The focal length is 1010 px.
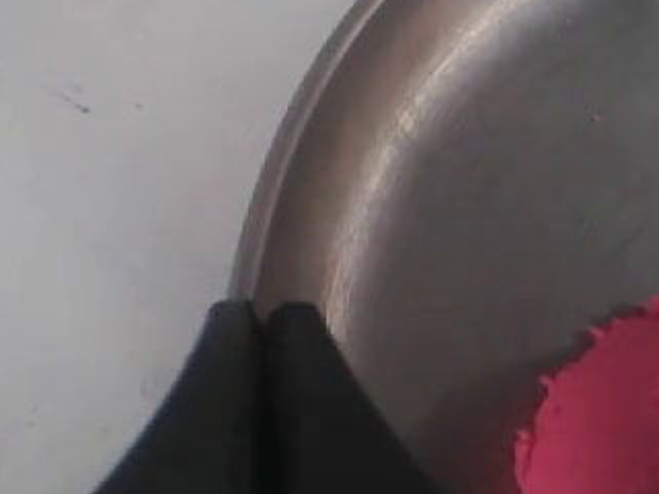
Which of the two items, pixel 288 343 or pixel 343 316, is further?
pixel 343 316

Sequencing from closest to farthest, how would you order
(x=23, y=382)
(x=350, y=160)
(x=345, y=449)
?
(x=345, y=449) → (x=23, y=382) → (x=350, y=160)

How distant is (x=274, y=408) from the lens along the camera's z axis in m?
0.094

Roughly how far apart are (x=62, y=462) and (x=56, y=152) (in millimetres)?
49

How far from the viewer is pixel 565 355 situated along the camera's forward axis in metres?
0.173

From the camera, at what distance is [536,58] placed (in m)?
0.192

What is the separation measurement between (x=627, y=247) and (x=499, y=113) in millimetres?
32

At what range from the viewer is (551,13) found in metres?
0.196

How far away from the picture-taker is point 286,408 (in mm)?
93

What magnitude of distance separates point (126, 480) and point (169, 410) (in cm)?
1.2

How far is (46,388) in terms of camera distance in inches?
5.96

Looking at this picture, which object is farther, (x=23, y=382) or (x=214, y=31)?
(x=214, y=31)

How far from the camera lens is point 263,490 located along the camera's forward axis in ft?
0.310

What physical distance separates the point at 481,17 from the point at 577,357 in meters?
0.065

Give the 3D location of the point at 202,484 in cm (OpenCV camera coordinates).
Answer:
(-1.0, 1.8, 8.1)

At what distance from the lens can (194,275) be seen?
0.163 metres

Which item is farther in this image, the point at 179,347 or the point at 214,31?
the point at 214,31

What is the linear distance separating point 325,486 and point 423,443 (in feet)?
0.263

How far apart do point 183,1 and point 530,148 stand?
0.225 ft

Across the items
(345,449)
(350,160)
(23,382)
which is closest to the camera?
(345,449)

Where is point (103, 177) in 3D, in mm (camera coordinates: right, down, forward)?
(-37, -11, 164)

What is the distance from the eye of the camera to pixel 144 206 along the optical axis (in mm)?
165

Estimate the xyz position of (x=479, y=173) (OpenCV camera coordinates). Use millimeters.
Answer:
(26, -13, 181)
